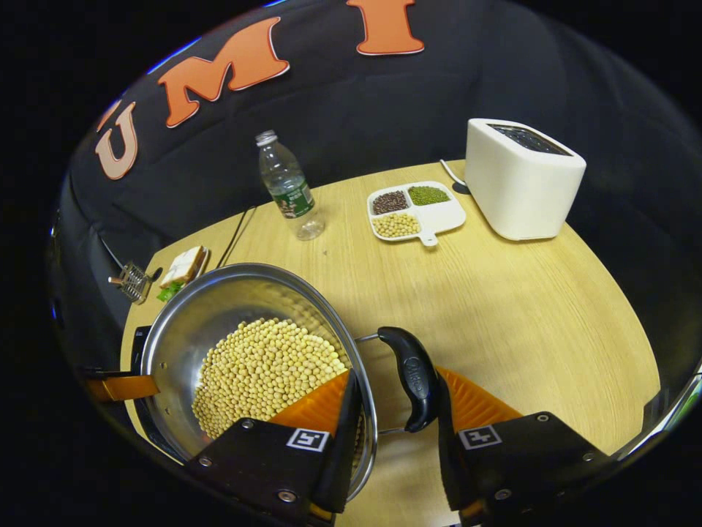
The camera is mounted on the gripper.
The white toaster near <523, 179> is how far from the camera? Estimated at 20.8cm.
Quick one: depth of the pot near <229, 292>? Around 22.6cm.
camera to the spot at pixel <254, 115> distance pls The spot at pixel <254, 115> sits about 41.4cm away.
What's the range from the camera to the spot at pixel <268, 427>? It's roughly 6.7cm from the lens.
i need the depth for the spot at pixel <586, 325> Roughly 16.7cm from the viewpoint.
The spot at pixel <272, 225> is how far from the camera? Somewhere near 50.6cm.
